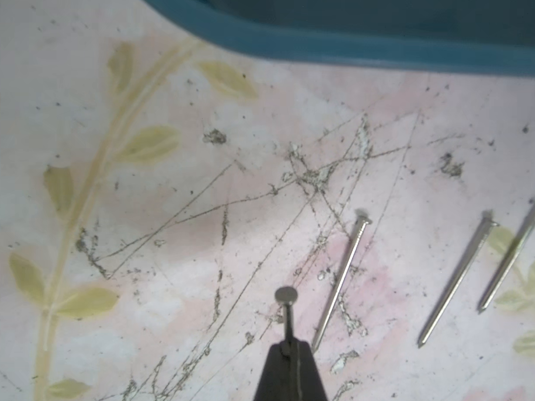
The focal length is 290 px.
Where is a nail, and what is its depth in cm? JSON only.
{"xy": [487, 223], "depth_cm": 14.7}
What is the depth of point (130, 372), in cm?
15.3
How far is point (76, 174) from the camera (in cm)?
12.9
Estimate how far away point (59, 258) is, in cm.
13.6
